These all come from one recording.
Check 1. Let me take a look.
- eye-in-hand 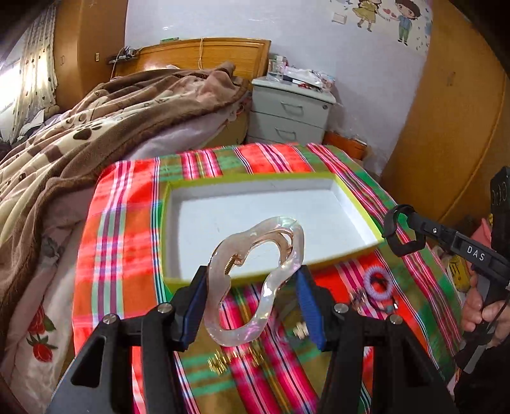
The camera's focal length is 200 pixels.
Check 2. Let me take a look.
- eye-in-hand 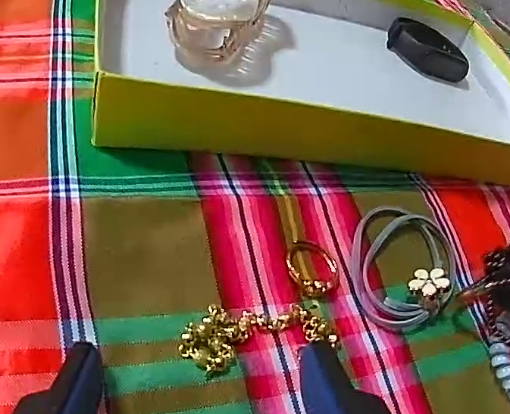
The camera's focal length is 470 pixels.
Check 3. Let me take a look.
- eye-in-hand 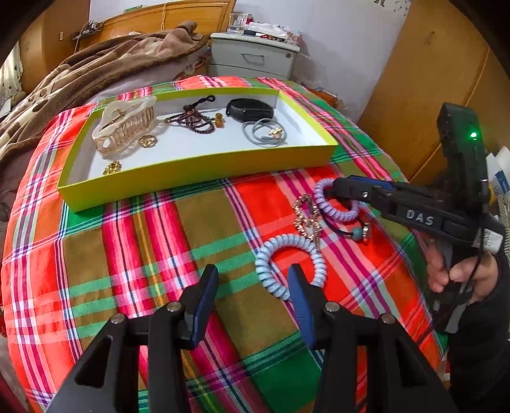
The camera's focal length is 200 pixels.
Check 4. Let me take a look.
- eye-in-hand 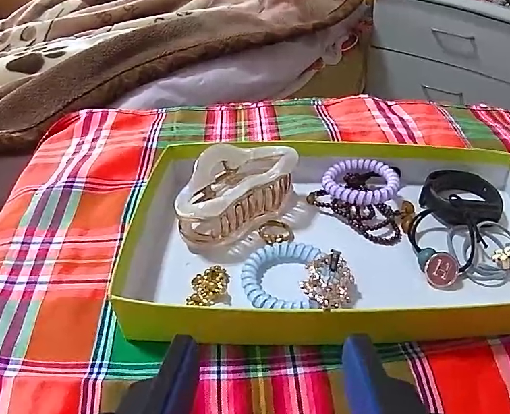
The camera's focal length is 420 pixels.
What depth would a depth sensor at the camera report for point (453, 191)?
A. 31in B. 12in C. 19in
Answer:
B. 12in
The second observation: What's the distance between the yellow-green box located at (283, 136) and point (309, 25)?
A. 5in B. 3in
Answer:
A. 5in
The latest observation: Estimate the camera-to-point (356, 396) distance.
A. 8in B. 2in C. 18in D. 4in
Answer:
D. 4in
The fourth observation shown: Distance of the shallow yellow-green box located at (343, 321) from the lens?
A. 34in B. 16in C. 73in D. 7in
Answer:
D. 7in
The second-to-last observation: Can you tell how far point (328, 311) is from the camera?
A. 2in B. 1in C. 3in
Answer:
C. 3in
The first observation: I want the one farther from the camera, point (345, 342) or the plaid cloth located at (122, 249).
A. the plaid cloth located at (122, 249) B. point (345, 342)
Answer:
A. the plaid cloth located at (122, 249)
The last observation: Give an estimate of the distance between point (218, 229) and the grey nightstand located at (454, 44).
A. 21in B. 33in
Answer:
B. 33in
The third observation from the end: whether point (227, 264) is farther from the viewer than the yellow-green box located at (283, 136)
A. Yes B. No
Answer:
B. No
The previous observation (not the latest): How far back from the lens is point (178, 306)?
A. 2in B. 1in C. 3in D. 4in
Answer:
C. 3in
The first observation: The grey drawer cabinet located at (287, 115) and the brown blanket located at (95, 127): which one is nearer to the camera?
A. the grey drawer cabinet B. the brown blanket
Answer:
B. the brown blanket
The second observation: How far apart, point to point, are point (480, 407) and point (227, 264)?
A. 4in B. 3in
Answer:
A. 4in
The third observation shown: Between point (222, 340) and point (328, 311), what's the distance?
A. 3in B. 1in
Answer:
A. 3in
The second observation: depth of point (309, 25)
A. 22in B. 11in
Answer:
B. 11in
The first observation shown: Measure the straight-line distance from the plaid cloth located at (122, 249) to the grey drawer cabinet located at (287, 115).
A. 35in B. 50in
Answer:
A. 35in
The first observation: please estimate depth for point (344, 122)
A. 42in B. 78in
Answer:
A. 42in
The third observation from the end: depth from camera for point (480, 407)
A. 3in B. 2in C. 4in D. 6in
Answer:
D. 6in
